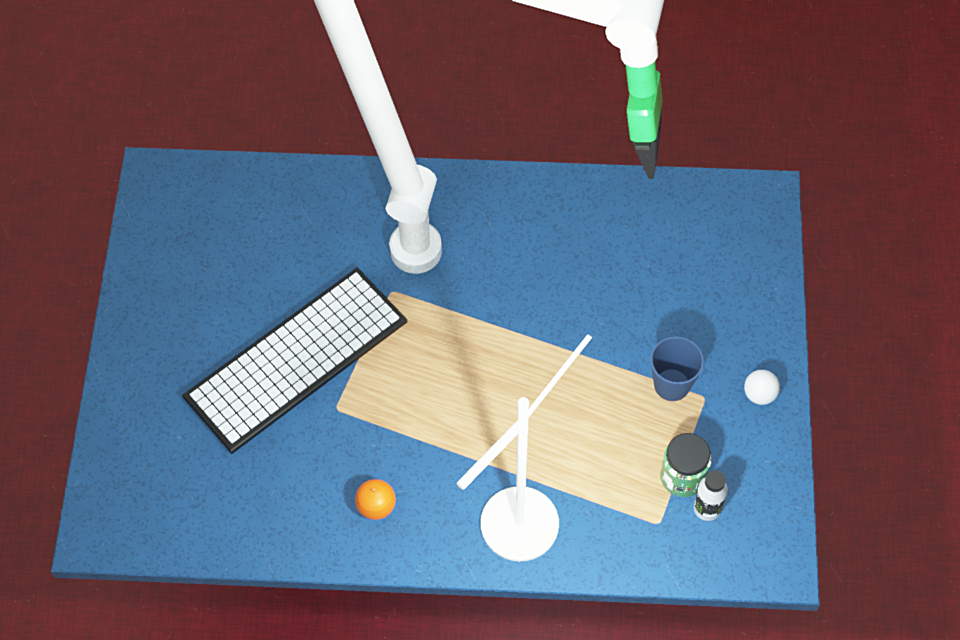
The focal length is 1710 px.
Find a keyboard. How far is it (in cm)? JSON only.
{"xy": [294, 360], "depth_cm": 274.6}
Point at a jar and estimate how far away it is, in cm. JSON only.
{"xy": [685, 464], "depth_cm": 256.9}
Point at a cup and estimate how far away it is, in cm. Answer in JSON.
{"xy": [675, 367], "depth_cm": 274.1}
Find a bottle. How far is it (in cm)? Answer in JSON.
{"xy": [710, 496], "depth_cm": 255.5}
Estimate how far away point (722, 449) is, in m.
2.685
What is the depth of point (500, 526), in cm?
261.3
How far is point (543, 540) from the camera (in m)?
2.601
